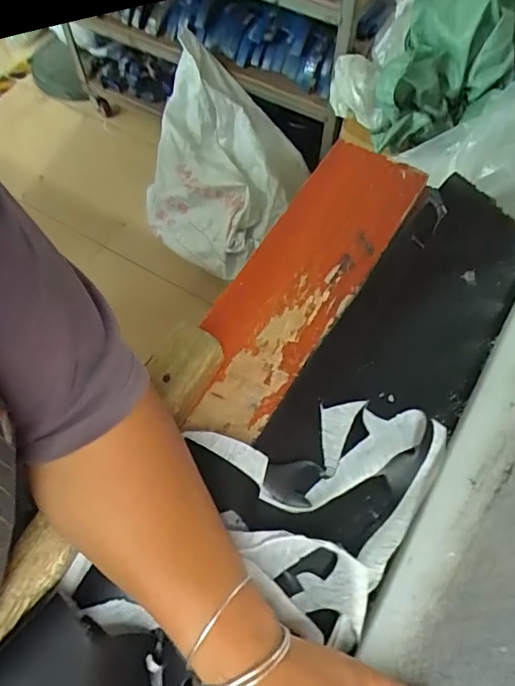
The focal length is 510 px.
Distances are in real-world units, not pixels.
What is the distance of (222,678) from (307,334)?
0.896 feet

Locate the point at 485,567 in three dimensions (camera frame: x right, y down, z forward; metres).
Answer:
(0.161, 0.158, 0.357)

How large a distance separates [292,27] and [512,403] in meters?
1.096

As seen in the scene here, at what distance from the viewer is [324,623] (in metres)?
0.363

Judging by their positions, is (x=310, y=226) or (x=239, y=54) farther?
(x=239, y=54)

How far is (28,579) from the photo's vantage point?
1.107 ft

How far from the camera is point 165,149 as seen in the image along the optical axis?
4.512 ft

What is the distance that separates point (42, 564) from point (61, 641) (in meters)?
0.051

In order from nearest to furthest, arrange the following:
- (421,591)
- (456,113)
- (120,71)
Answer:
(421,591) < (456,113) < (120,71)

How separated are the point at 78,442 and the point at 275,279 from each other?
0.245 metres

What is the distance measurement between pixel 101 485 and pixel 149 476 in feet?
0.095

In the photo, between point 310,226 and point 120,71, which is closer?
point 310,226

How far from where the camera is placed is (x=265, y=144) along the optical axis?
1354mm

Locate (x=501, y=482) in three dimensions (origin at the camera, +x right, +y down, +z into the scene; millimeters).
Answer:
(185, 106, 384)

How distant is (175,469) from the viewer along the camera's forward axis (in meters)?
0.324

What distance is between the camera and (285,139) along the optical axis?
1409mm

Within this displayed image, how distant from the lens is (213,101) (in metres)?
1.305

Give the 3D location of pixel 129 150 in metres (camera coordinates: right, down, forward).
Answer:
(-0.440, -0.664, 1.750)

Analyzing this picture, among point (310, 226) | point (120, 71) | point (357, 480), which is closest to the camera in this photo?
point (357, 480)

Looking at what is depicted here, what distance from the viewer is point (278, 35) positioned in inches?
48.09

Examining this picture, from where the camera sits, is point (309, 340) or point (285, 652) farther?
point (309, 340)

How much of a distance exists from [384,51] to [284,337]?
0.885 meters

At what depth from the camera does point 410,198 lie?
523 mm
